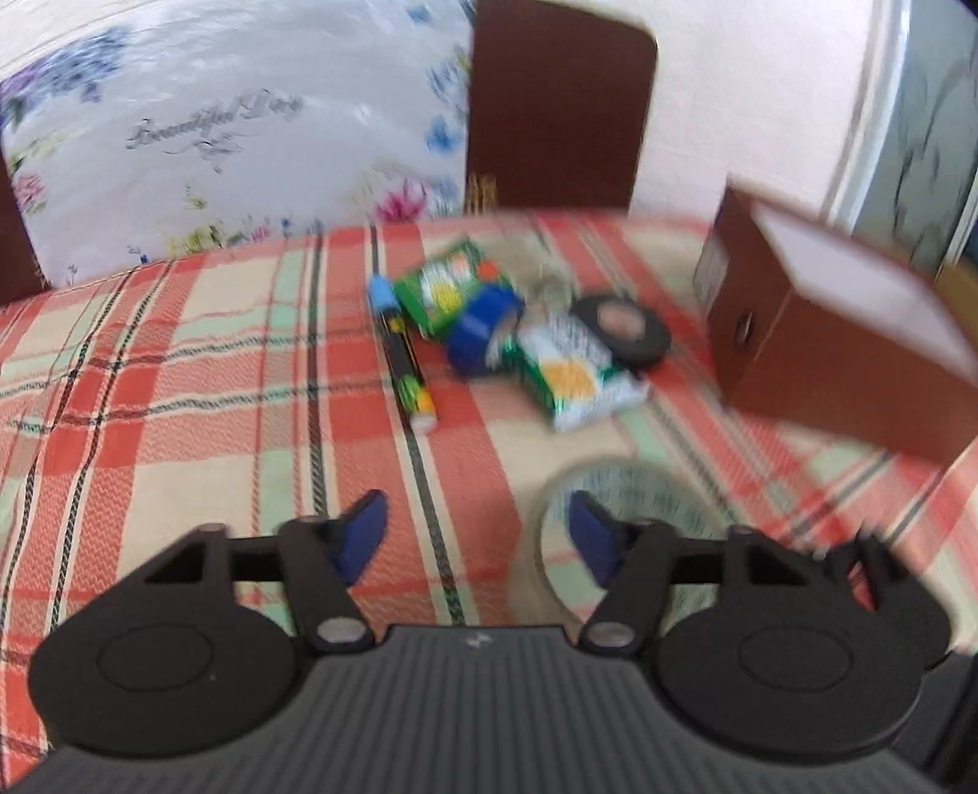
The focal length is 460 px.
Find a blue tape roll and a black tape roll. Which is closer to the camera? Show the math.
Blue tape roll: pixel (494, 304), depth ~ 24.0 cm
Black tape roll: pixel (629, 329), depth ~ 29.5 cm
Compare the depths: 24.0 < 29.5
Closer to the camera: blue tape roll
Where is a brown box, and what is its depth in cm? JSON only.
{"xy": [826, 335], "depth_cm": 20.6}
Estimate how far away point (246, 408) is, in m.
0.232
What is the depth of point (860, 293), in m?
0.337
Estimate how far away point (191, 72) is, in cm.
25.4
